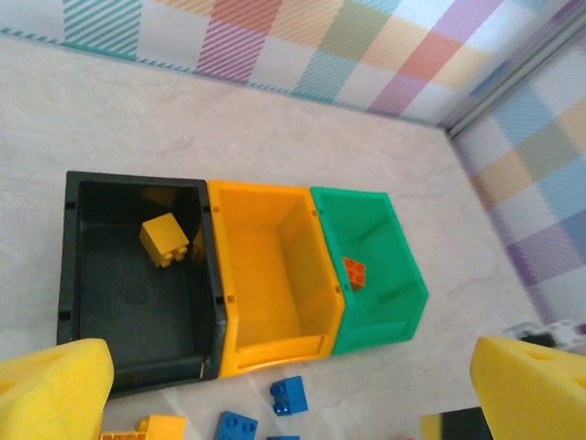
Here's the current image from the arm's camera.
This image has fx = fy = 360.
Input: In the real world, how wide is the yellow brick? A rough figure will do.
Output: roughly 41 mm
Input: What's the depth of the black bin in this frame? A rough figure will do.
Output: roughly 338 mm
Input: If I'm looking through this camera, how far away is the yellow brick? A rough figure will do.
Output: roughly 353 mm
